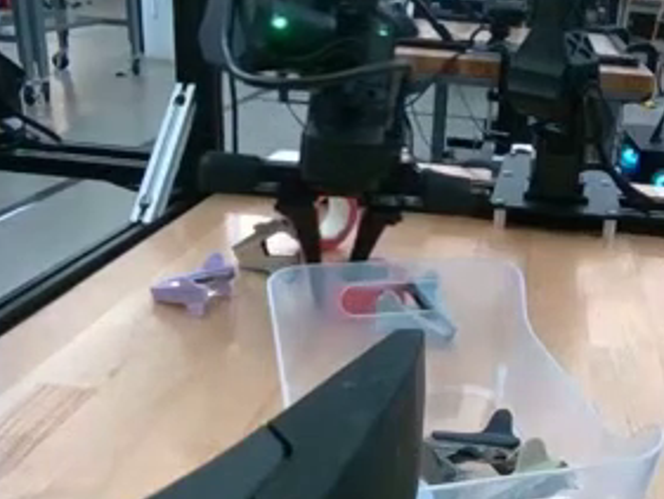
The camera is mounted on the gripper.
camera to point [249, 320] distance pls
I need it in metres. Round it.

0.55 m

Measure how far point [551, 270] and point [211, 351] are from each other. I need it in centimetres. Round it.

29 cm

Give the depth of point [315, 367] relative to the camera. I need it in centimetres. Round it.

46 cm

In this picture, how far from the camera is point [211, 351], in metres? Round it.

0.51 m

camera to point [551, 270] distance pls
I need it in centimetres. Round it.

63 cm

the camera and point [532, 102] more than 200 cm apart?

nope

